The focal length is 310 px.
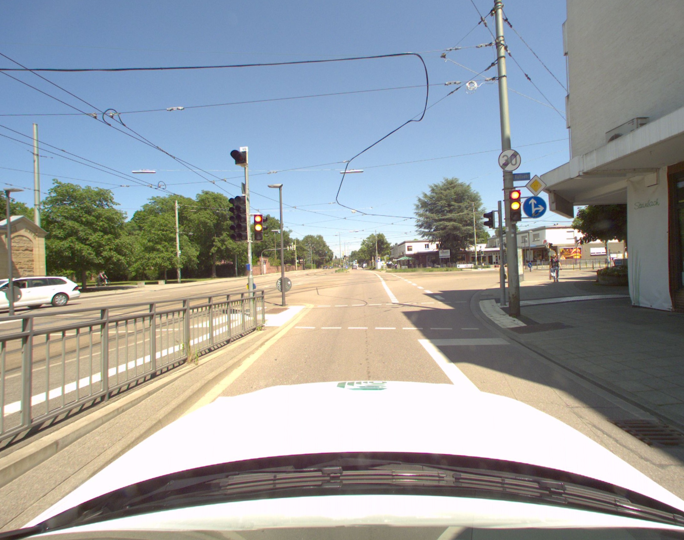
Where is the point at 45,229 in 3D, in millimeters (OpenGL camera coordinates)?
(-23418, 3201, -25692)

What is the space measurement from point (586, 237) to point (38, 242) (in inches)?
1330

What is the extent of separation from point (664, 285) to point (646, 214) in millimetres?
1705

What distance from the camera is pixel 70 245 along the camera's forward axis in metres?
25.0

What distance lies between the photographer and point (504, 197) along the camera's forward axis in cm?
804

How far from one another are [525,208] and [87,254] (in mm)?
30369

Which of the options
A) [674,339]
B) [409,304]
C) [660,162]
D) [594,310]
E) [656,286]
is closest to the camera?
[674,339]

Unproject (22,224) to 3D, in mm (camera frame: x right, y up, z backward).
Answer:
(-20944, 2959, -21363)

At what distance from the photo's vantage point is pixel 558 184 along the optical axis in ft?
26.1

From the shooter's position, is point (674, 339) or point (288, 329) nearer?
point (674, 339)

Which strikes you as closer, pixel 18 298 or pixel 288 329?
pixel 288 329

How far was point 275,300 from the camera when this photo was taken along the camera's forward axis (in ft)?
47.5

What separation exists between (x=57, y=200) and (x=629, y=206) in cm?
3762

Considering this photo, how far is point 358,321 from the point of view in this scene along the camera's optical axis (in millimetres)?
8511

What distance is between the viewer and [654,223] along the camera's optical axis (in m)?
6.83

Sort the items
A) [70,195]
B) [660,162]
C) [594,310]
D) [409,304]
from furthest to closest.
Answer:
[70,195], [409,304], [594,310], [660,162]

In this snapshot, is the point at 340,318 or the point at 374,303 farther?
the point at 374,303

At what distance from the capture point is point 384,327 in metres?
7.50

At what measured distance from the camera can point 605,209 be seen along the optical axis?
512 inches

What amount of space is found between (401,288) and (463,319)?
10096 millimetres

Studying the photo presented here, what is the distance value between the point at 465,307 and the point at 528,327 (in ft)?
11.3

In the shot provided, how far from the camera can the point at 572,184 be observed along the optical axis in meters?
8.04

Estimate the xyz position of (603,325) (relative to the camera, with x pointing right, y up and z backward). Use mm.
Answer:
(5484, -1135, -6164)
